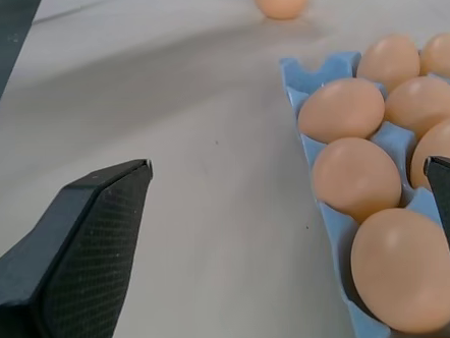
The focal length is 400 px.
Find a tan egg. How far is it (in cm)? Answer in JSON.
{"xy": [405, 281], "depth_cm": 14.5}
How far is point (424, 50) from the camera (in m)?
0.301
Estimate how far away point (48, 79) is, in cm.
33.0
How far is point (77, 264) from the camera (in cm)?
6.4
